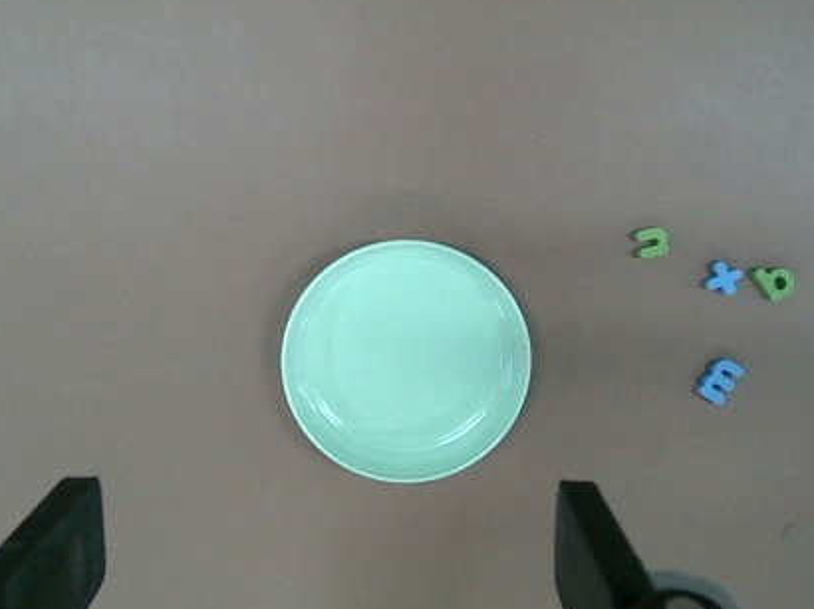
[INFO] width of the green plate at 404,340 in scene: 197 millimeters
